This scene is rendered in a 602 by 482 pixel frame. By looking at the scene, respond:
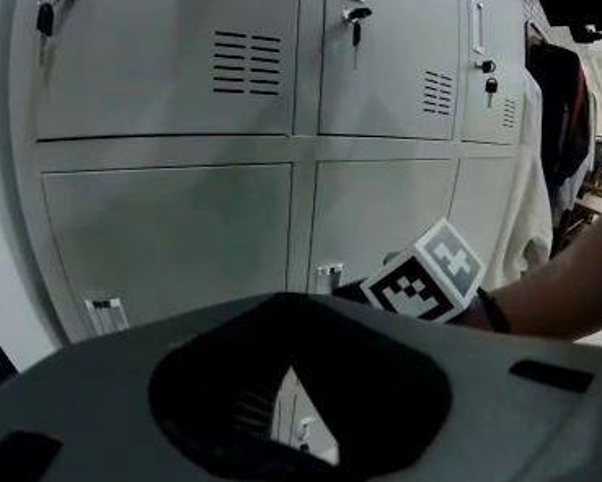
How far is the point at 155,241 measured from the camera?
9.21 inches

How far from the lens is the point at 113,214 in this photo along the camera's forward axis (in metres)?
0.204

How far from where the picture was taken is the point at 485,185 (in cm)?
45.6

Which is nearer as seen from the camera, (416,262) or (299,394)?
(416,262)

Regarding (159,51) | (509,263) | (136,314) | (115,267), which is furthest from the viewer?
(509,263)

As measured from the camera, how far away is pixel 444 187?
38.9cm

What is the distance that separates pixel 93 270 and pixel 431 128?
0.475 metres

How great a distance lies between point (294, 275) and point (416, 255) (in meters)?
0.179

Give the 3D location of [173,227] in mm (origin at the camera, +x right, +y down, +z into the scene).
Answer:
(-130, -9, 236)

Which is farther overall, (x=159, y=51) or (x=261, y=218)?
(x=261, y=218)

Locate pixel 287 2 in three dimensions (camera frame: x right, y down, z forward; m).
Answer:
(-0.010, -0.231, 0.170)

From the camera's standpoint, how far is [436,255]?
0.185m

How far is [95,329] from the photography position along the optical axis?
24.9 cm

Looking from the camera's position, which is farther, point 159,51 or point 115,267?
point 115,267

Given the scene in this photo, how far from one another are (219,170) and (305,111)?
110 mm

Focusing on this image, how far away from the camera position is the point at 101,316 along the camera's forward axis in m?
0.246

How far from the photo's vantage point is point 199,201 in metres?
0.234

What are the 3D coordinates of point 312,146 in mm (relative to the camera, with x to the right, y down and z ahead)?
(13, -103, 256)

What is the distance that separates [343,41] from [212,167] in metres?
0.199

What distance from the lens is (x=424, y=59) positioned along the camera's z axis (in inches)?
10.36

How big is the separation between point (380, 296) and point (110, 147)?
0.272 meters

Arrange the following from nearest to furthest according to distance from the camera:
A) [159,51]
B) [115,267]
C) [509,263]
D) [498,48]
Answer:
[159,51]
[115,267]
[498,48]
[509,263]

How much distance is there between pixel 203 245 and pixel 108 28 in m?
0.232
